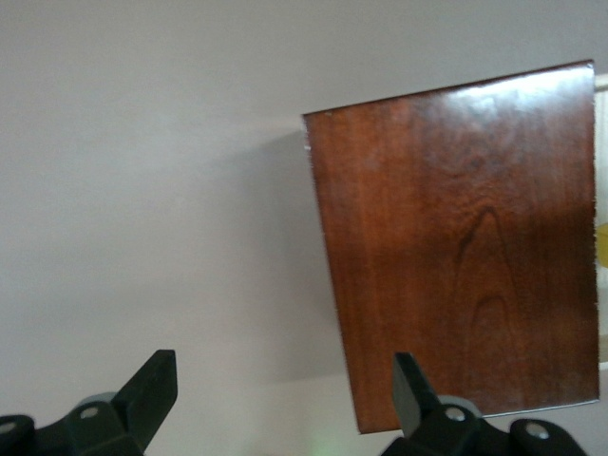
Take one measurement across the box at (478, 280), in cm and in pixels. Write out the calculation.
True span ≈ 34.0 cm
Edges: (447, 87), (500, 413)
Apparent span = sqrt((500 - 447)^2 + (413 - 87)^2) = 330 px
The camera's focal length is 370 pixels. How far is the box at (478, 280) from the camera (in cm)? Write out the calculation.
Depth = focal length * true span / apparent span = 370 * 34.0 / 330 = 38.1 cm
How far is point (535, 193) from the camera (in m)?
0.341
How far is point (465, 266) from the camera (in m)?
0.358
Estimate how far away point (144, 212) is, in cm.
57.5
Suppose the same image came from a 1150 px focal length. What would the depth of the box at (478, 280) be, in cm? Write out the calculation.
Depth = focal length * true span / apparent span = 1150 * 34.0 / 330 = 118.5 cm
